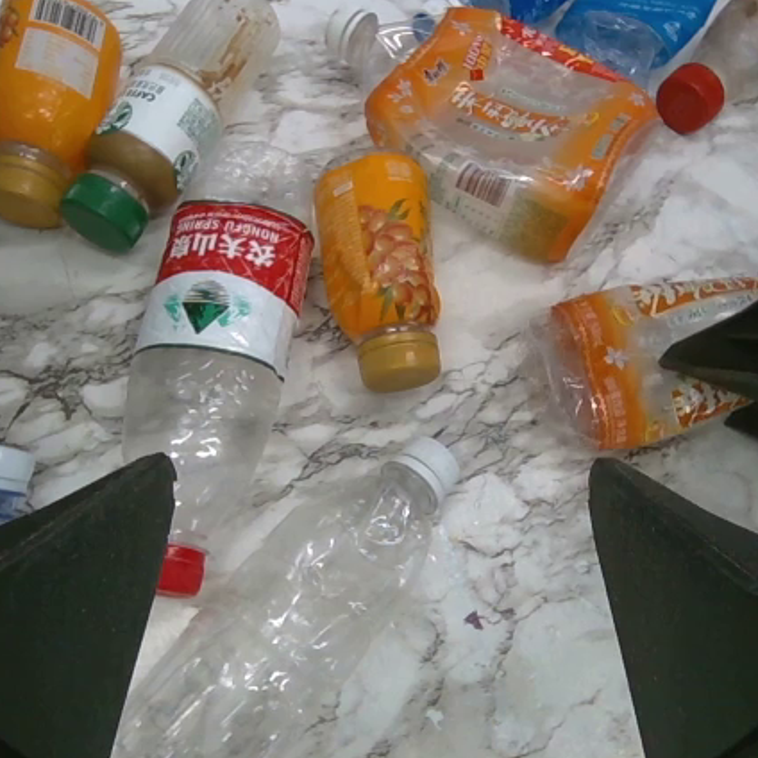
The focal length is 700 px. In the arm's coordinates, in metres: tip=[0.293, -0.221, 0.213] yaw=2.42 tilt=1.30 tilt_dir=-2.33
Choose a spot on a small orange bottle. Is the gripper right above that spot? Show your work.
Small orange bottle: pixel (54, 50)
Going straight down, the gripper lands at: (333, 599)
Error right in the image ≈ -0.157 m
Error up in the image ≈ 0.256 m
Image right, in the arm's axes = (cos(yaw), sin(yaw)) = (cos(2.42), sin(2.42)) = (-0.751, 0.661)
Image up, in the arm's axes = (-sin(yaw), cos(yaw)) = (-0.661, -0.751)
Move = error right * image right + error up * image up = -0.157 * (-0.751, 0.661) + 0.256 * (-0.661, -0.751) = (-0.051, -0.296) m
Target = tip + move = (0.293, -0.221) + (-0.051, -0.296) = (0.242, -0.517) m
Length of the move = sqrt((-0.051)^2 + (-0.296)^2) = 0.300 m
Lined up (within 0.02 m)? 0.300 >= 0.02, so no
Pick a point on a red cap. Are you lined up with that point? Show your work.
Red cap: pixel (689, 99)
Going straight down, the gripper lands at: (333, 599)
Error right in the image ≈ 0.209 m
Error up in the image ≈ 0.307 m
Image right, in the arm's axes = (cos(yaw), sin(yaw)) = (cos(2.42), sin(2.42)) = (-0.751, 0.661)
Image up, in the arm's axes = (-sin(yaw), cos(yaw)) = (-0.661, -0.751)
Move = error right * image right + error up * image up = 0.209 * (-0.751, 0.661) + 0.307 * (-0.661, -0.751) = (-0.360, -0.092) m
Target = tip + move = (0.293, -0.221) + (-0.360, -0.092) = (-0.067, -0.313) m
Length of the move = sqrt((-0.360)^2 + (-0.092)^2) = 0.372 m
Lined up (within 0.02 m)? 0.372 >= 0.02, so no
